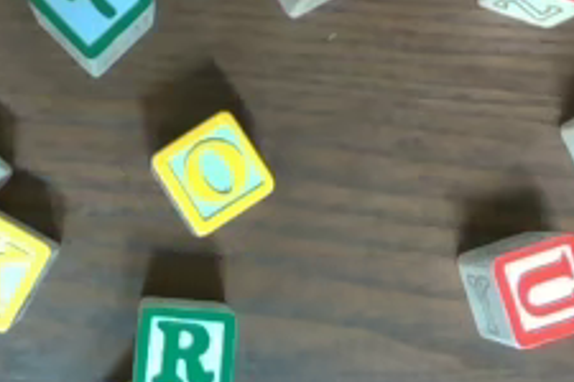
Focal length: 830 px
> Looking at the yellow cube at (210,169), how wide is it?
1.2 inches
